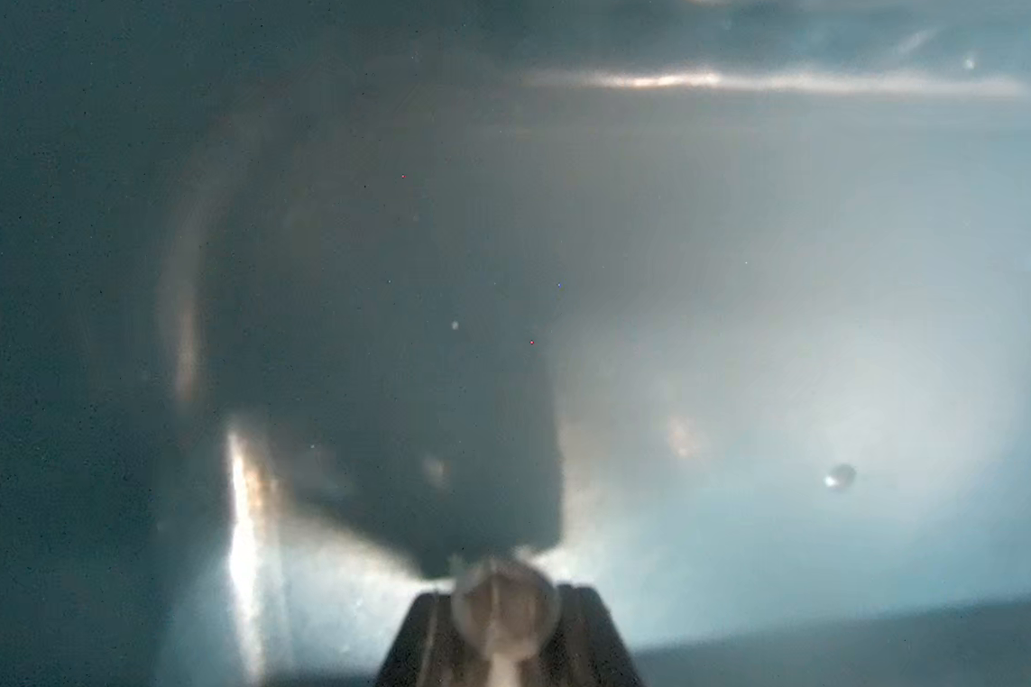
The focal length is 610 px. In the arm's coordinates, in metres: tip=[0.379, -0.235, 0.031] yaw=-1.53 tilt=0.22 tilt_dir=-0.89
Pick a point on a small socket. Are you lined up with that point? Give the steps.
Small socket: pixel (501, 645)
Where the gripper would land: (514, 599)
Gap right in the picture ≈ -0.004 m
Gap up in the picture ≈ 0.006 m (measured parallel to the ground, though from here the point appears below the landing spot)
Picture right, in the arm's axes = (cos(yaw), sin(yaw)) = (cos(-1.53), sin(-1.53)) = (0.041, -0.999)
Picture up, in the arm's axes = (-sin(yaw), cos(yaw)) = (0.999, 0.041)
Move = gap right × picture right + gap up × picture up = -0.004 × (0.041, -0.999) + 0.006 × (0.999, 0.041) = (0.006, 0.004) m
Target = tip + move = (0.379, -0.235) + (0.006, 0.004) = (0.385, -0.231) m
Distance to move = √(0.006² + 0.004²) = 0.007 m
Lined up (within 0.02 m)? 0.007 < 0.02, so yes
